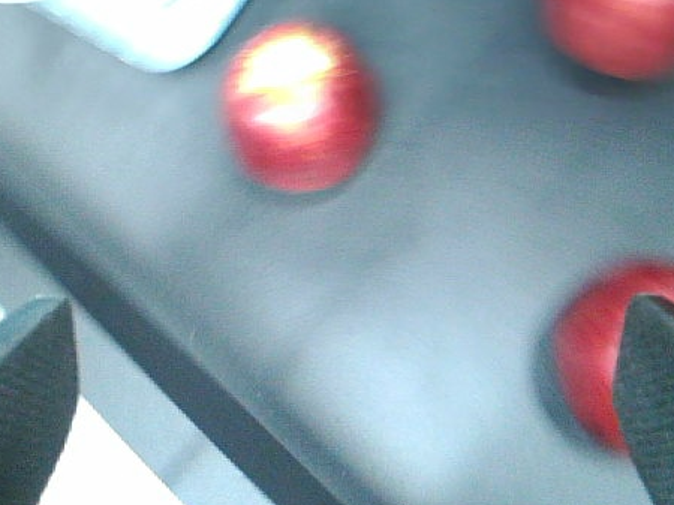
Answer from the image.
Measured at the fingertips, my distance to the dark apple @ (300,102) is 195 mm.
